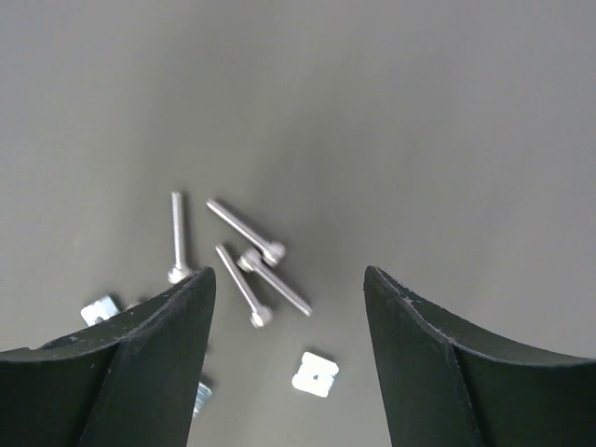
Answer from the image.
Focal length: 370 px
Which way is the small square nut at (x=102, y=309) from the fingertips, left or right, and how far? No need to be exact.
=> Left 10 centimetres.
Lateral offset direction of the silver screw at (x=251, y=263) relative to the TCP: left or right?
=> Left.
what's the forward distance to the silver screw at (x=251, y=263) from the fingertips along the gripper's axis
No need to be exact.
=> 3 centimetres.
